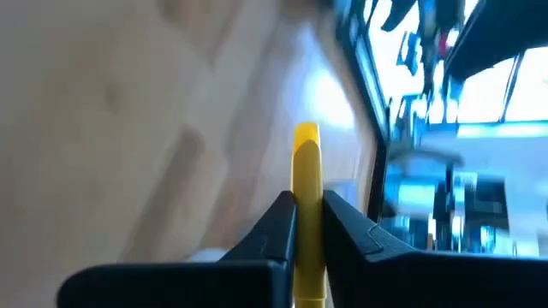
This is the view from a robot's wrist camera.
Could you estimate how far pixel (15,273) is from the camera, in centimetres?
I'd say 9.2 centimetres.

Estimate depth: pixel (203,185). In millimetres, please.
About 161 millimetres.

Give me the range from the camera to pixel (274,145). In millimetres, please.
Its depth is about 227 millimetres.

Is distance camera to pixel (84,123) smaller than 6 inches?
Yep.

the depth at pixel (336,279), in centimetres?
Depth: 7.3 centimetres.

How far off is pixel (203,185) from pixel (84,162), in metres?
My estimate is 0.064 metres.

